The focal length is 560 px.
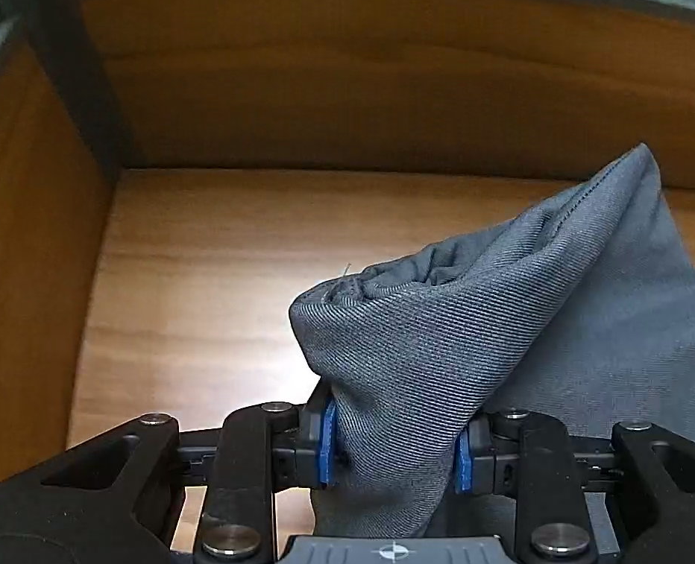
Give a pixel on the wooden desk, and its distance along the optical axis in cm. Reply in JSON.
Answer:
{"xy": [207, 291], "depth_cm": 28.2}

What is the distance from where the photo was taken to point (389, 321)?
0.420ft

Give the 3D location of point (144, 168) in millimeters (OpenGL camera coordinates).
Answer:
(-120, 65, -311)

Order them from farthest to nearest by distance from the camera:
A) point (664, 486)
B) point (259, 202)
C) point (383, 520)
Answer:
1. point (259, 202)
2. point (383, 520)
3. point (664, 486)

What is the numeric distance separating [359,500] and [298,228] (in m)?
0.189

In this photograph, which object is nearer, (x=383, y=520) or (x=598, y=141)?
(x=383, y=520)

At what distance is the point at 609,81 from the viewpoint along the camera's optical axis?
24.6 centimetres

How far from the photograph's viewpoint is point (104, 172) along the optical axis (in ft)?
0.946

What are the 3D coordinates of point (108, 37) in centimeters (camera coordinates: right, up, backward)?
(-11.2, 11.0, -22.4)

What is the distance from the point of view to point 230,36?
0.750 feet

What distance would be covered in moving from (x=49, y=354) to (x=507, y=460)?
217 mm

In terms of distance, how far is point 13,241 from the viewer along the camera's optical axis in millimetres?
205

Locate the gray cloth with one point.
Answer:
(535, 321)

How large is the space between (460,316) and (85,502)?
88mm

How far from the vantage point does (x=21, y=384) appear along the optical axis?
0.210 meters

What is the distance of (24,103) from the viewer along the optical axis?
205 millimetres

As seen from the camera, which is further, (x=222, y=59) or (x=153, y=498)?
(x=222, y=59)

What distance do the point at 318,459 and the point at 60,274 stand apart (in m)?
0.199

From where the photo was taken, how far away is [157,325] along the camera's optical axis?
273 millimetres
